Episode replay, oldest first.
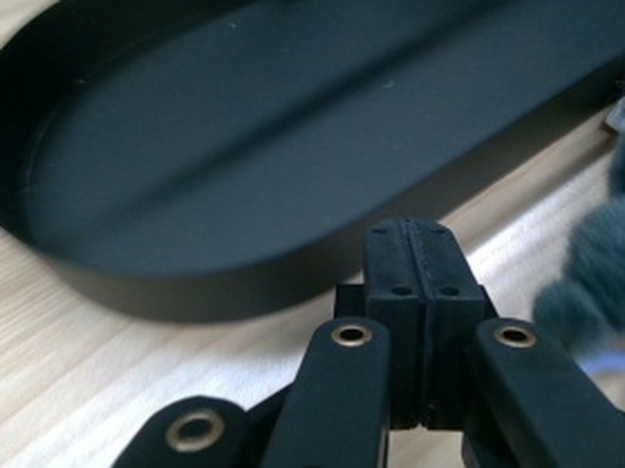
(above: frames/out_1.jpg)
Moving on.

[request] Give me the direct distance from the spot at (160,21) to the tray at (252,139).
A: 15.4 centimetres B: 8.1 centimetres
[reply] B
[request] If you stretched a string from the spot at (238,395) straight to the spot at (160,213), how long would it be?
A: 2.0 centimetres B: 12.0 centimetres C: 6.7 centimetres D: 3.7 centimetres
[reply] C
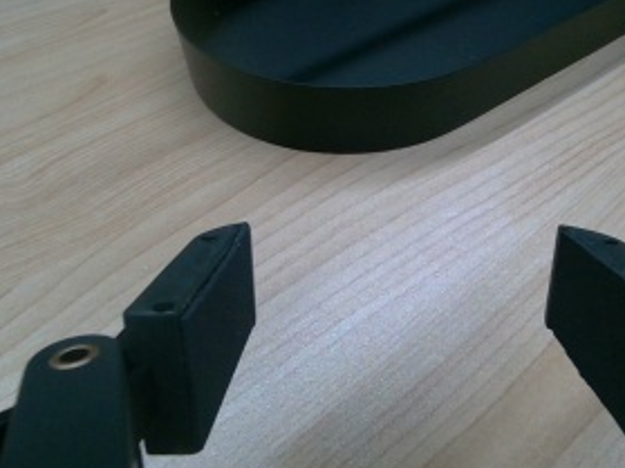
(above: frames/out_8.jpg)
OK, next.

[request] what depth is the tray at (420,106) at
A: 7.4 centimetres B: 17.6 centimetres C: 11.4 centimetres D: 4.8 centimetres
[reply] B
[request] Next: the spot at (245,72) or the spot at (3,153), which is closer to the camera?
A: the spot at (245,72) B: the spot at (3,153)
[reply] A
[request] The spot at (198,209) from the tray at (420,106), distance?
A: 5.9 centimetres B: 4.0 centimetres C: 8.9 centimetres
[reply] C
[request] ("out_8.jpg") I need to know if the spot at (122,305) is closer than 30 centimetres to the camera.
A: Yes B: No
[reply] A
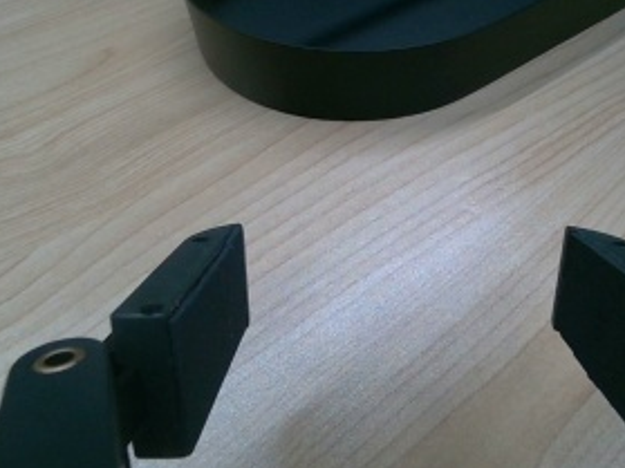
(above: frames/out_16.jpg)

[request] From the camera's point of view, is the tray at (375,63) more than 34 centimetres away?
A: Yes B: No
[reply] B
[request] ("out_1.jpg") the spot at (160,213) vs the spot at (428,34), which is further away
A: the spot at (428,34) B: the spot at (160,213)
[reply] A
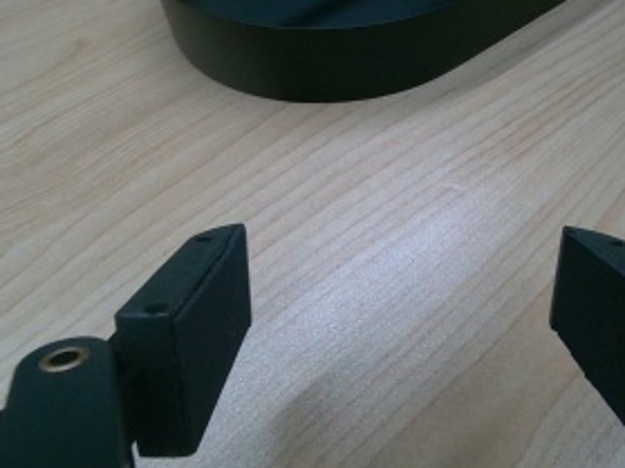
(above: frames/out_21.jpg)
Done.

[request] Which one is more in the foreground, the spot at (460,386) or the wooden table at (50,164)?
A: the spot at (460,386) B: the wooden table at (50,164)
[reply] A
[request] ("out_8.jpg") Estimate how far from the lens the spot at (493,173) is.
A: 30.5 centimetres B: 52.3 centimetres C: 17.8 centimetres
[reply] C
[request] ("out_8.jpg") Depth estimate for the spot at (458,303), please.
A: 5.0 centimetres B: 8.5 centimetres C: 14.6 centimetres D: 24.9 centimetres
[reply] C
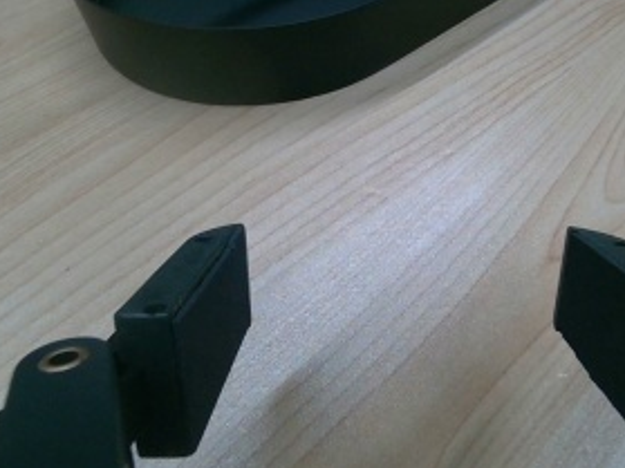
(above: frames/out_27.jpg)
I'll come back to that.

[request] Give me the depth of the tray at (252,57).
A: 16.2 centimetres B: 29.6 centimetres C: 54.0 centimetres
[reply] A
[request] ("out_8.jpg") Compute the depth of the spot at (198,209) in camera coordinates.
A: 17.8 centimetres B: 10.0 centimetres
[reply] A
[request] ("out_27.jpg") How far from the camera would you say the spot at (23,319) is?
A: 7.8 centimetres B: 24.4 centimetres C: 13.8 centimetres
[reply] C
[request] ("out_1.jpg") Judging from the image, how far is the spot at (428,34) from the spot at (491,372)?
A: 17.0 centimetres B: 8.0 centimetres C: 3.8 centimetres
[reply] A
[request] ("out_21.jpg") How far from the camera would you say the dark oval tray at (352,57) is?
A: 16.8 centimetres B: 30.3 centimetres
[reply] A
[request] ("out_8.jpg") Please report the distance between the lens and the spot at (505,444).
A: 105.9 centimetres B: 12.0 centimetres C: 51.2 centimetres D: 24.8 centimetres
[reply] B
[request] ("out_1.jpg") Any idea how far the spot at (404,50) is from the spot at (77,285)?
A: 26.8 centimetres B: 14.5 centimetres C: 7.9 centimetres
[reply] B
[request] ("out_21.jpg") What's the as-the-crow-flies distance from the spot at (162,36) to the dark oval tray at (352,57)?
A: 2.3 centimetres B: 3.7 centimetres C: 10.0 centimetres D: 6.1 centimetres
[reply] C
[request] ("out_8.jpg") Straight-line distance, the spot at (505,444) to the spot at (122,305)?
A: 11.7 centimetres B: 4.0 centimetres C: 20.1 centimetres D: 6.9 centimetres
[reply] A
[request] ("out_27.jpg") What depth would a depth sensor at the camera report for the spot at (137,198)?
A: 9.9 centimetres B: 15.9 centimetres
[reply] B
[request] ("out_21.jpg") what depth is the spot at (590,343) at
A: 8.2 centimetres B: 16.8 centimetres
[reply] A
